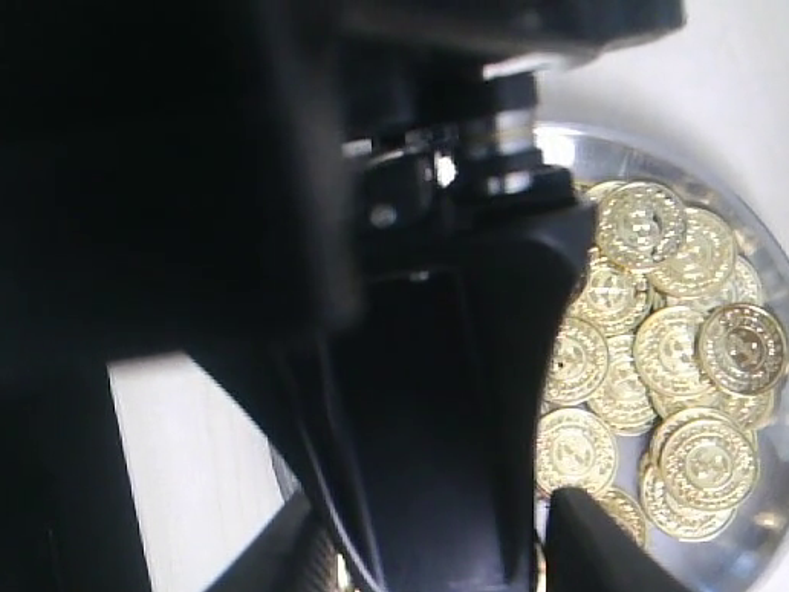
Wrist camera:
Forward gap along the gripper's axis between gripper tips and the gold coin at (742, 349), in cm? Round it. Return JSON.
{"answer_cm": 15}
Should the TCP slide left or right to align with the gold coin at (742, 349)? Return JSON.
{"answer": "right"}
